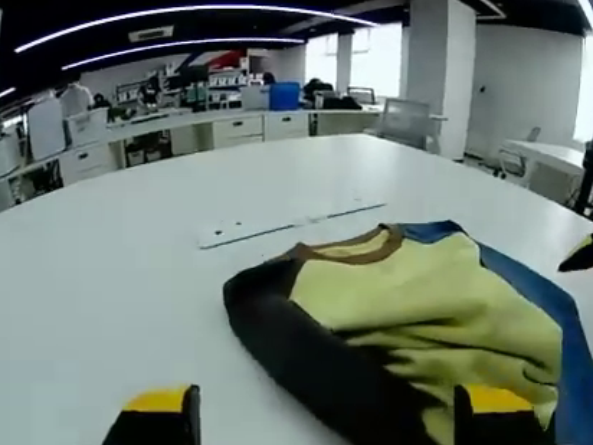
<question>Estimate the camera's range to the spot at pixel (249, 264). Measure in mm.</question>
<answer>320 millimetres</answer>
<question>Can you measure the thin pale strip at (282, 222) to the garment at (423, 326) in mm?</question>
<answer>274 millimetres</answer>
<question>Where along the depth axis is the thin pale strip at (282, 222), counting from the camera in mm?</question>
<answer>405 millimetres</answer>
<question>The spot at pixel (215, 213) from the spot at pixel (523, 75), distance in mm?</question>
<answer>4847 millimetres</answer>
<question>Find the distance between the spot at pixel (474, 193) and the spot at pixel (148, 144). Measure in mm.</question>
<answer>4400 millimetres</answer>
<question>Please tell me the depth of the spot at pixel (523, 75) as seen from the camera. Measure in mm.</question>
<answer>3145 millimetres</answer>
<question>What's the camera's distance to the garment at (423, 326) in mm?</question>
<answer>153 millimetres</answer>
